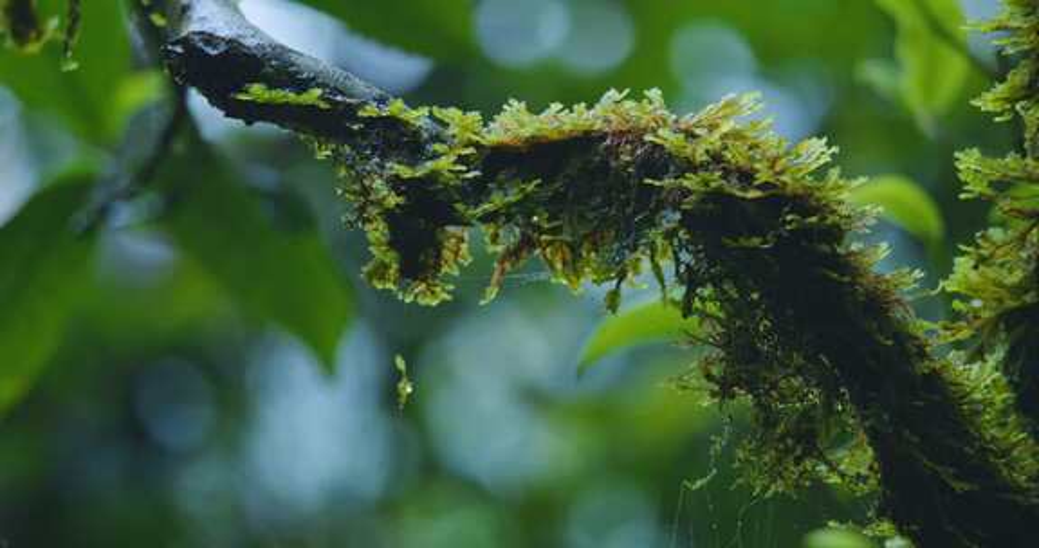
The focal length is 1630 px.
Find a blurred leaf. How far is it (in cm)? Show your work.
Location: (258, 256)
Endpoints: (172, 168), (340, 337)
Apparent size = sqrt((340 - 172)**2 + (337 - 168)**2) = 238 px
Physical size ~ 8.3 cm
Depth = focal length * physical size / apparent size = 1630 * 8.3 / 238 = 56.8 cm
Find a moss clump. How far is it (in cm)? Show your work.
Location: (282, 96)
Endpoints: (235, 94), (331, 105)
Apparent size = sqrt((331 - 235)**2 + (105 - 94)**2) = 97 px
Physical size ~ 2.1 cm
Depth = focal length * physical size / apparent size = 1630 * 2.1 / 97 = 35.3 cm
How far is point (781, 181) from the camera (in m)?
0.357
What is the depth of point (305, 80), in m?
0.362
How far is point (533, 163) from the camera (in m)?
0.369
